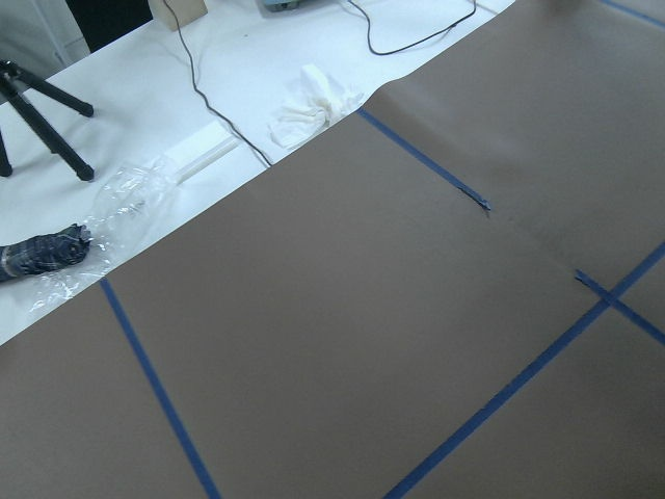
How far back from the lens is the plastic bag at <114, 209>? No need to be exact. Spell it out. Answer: seventy-five centimetres
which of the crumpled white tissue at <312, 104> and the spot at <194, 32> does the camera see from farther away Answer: the spot at <194, 32>
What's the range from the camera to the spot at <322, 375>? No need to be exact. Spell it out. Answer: forty-eight centimetres
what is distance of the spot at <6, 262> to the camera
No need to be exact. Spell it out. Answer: seventy-one centimetres
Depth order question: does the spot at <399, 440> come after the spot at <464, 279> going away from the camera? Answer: nope
